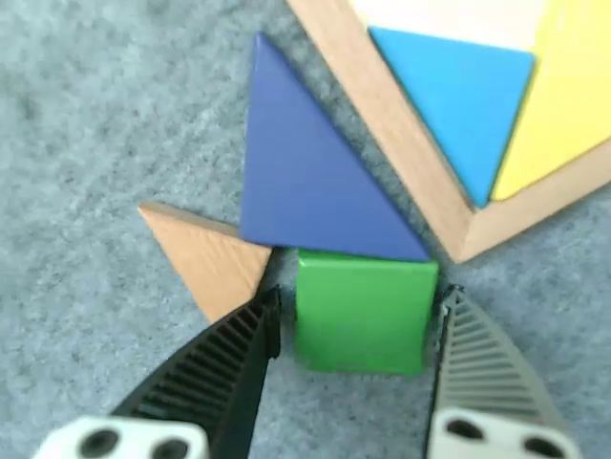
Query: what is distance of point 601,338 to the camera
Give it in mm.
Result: around 124 mm
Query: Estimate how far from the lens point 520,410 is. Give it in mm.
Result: around 77 mm
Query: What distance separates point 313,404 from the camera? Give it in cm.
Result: around 13.7 cm
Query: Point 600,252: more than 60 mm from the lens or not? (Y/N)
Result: Y
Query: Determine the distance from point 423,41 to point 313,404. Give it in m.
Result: around 0.107 m
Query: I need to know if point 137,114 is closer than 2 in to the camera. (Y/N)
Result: N
